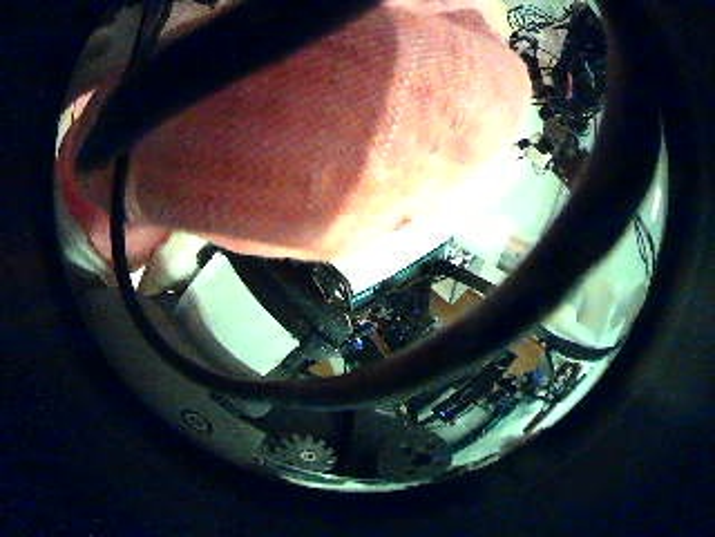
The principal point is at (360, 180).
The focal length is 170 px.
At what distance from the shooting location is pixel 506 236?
0.812ft

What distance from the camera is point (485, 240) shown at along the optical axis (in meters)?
0.274

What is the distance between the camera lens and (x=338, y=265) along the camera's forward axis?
0.165 meters

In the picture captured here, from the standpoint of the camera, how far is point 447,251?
0.349 meters

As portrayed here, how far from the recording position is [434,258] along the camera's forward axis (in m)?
0.341

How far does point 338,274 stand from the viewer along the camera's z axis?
0.170 meters

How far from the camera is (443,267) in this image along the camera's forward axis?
0.349 meters
